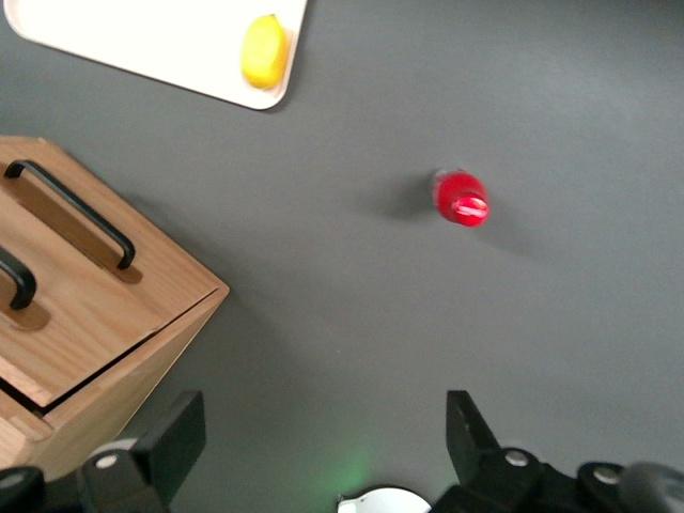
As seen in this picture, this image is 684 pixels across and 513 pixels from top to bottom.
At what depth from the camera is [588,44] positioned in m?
0.47

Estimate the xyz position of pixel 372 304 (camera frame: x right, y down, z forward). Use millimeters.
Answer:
(36, 67, 591)

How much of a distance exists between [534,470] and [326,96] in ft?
1.64

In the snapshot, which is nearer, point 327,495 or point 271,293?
point 271,293

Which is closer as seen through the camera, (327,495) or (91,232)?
(91,232)

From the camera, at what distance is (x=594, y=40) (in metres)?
0.47

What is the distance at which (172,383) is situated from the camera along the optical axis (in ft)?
2.21

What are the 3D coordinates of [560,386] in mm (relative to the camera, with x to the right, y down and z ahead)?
(309, 187, 590)

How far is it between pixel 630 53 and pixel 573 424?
1.644ft

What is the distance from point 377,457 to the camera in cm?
66.5

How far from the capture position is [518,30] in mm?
472

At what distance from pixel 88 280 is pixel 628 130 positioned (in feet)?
2.06

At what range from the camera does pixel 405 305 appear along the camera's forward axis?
585mm

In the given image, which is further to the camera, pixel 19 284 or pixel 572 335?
pixel 572 335

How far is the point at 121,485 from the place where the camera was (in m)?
0.09

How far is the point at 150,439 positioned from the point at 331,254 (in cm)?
47.3

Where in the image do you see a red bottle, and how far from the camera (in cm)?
(461,198), 36.0 cm

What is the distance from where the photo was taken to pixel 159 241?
57.3cm
